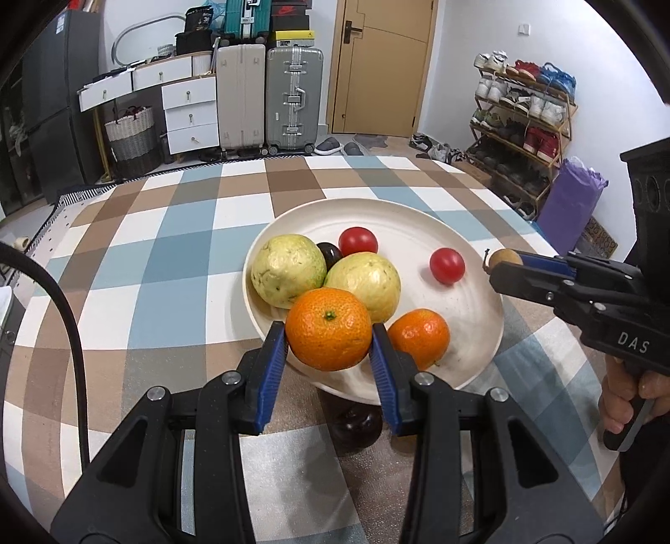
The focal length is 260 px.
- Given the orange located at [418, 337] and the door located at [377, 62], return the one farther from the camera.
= door
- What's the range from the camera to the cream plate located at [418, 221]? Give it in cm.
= 25.4
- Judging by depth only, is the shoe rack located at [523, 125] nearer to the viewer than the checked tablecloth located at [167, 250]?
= No.
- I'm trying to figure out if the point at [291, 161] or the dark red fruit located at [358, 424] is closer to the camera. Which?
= dark red fruit located at [358, 424]
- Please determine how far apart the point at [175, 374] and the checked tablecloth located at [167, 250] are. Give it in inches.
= 5.3
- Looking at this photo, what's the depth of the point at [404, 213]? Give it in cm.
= 25.7
